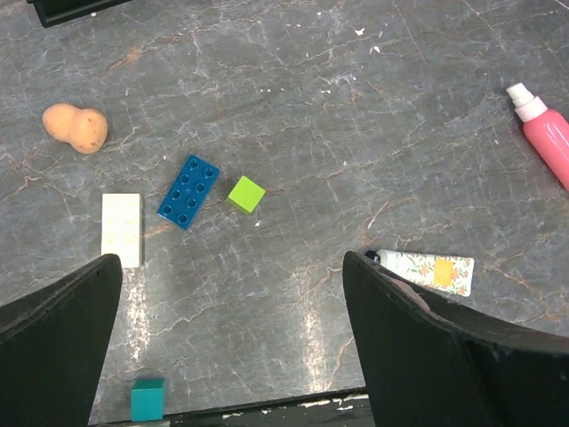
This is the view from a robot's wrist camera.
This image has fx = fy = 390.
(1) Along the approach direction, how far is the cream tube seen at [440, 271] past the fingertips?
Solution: Approximately 10.7 centimeters.
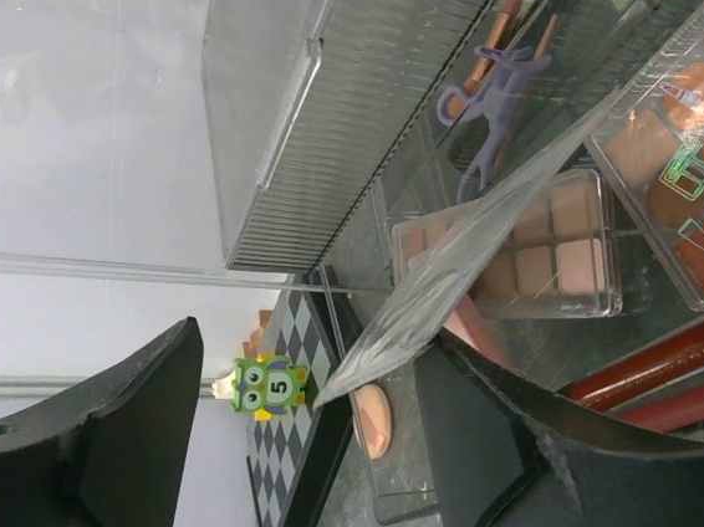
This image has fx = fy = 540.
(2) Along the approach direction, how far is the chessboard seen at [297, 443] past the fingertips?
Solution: Approximately 12.2 centimeters.
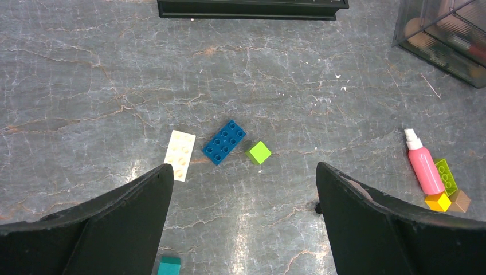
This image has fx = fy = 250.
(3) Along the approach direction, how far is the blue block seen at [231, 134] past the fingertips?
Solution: Approximately 15.4 centimeters.
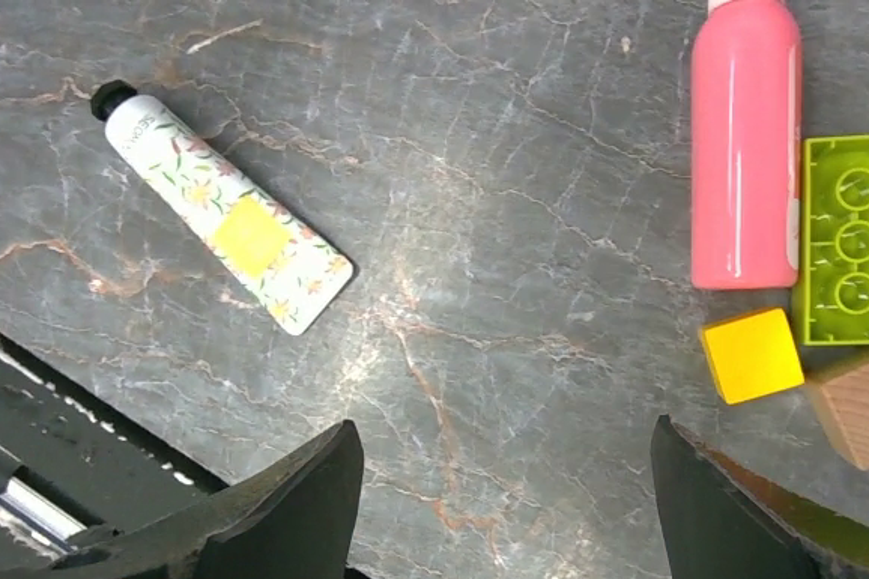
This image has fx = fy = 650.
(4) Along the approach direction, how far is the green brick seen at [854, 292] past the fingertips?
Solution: Approximately 6.4 centimeters.
